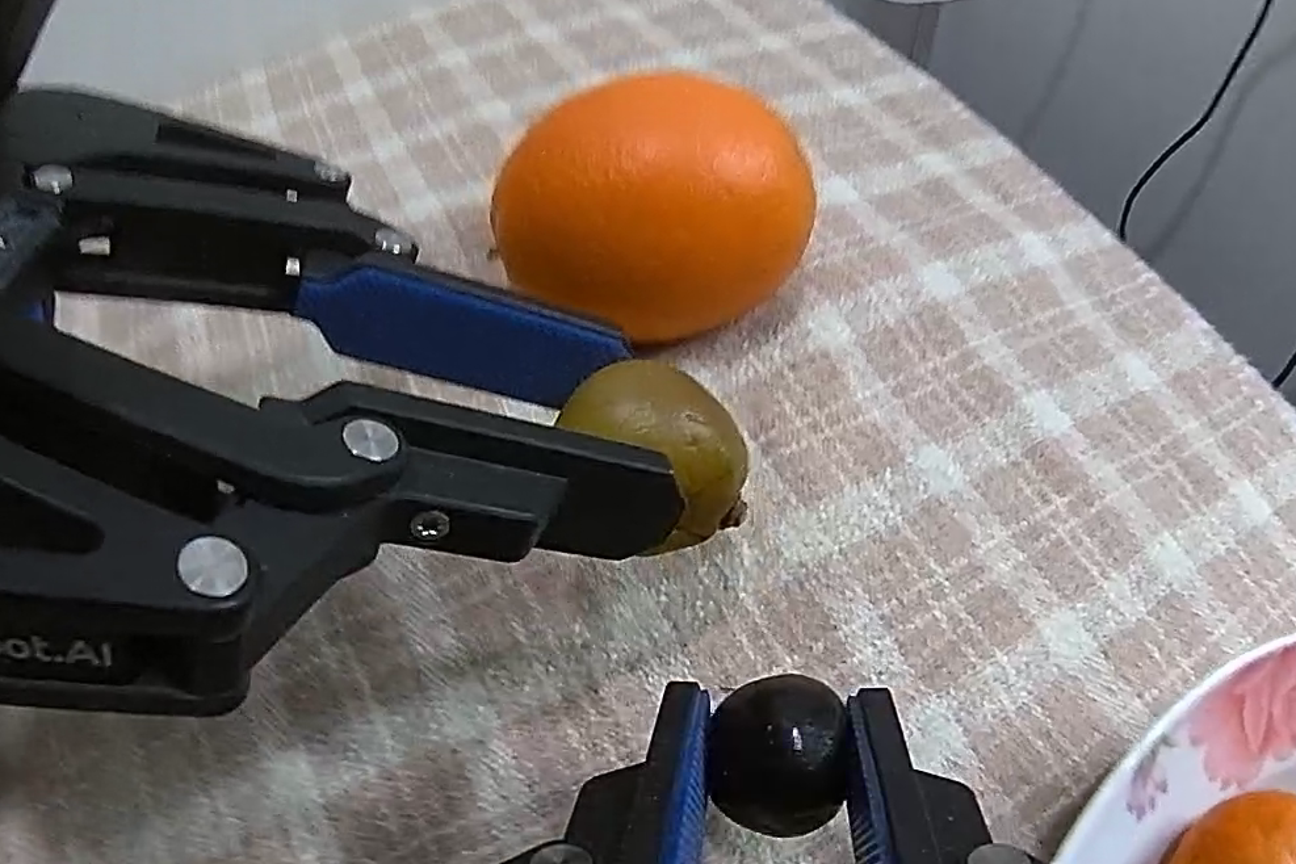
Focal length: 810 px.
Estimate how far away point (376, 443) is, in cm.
8.6
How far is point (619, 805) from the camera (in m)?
0.095
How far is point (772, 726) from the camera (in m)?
0.112
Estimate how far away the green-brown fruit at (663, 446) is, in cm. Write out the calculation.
Real span ≈ 3.3 cm
Endpoints: (606, 366), (722, 528)
Span in pixels = sqrt((722 - 606)^2 + (528 - 366)^2) = 199 px
Distance = focal length * real span / span in pixels = 810 * 3.3 / 199 = 13.4 cm
